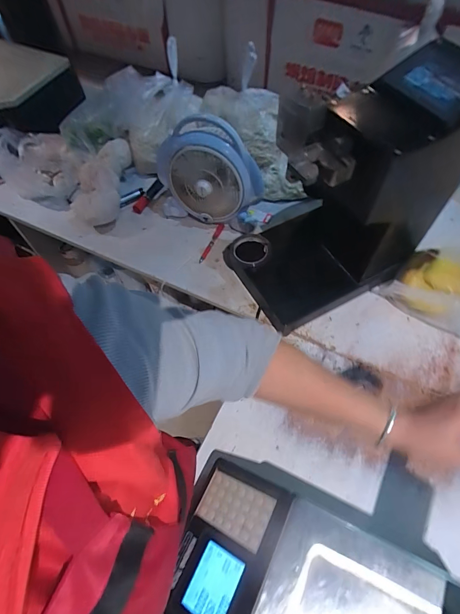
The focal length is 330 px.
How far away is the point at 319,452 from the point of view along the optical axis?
608mm

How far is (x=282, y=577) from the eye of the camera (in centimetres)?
39.6

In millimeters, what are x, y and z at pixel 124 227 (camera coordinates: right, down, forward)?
(-297, -221, 962)

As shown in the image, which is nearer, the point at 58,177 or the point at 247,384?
the point at 247,384

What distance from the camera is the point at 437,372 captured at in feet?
2.208

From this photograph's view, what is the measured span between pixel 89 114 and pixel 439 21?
5.507ft

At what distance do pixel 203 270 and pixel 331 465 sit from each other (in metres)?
0.534

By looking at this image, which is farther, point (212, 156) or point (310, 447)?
point (212, 156)

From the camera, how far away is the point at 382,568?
1.287ft

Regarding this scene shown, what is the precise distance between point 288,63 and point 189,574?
7.603 ft

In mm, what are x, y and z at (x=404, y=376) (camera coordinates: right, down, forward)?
(361, 144, 670)

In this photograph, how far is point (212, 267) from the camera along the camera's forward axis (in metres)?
0.858

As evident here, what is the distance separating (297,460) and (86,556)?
480 millimetres

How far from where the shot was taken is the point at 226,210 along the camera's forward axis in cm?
90.6

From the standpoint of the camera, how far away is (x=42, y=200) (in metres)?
0.963

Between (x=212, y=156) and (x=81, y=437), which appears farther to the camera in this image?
(x=212, y=156)

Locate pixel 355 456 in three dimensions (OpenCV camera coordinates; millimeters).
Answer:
(235, 280, 598)

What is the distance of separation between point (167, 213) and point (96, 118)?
34.1cm

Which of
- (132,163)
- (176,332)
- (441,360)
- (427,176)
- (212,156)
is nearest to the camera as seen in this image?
(176,332)

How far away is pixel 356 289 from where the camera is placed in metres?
0.715

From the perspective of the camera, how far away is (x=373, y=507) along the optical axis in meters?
0.558

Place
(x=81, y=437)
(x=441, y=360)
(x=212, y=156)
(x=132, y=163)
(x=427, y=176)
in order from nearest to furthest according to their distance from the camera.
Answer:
(x=81, y=437)
(x=427, y=176)
(x=441, y=360)
(x=212, y=156)
(x=132, y=163)

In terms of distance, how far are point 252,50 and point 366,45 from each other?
1463 millimetres
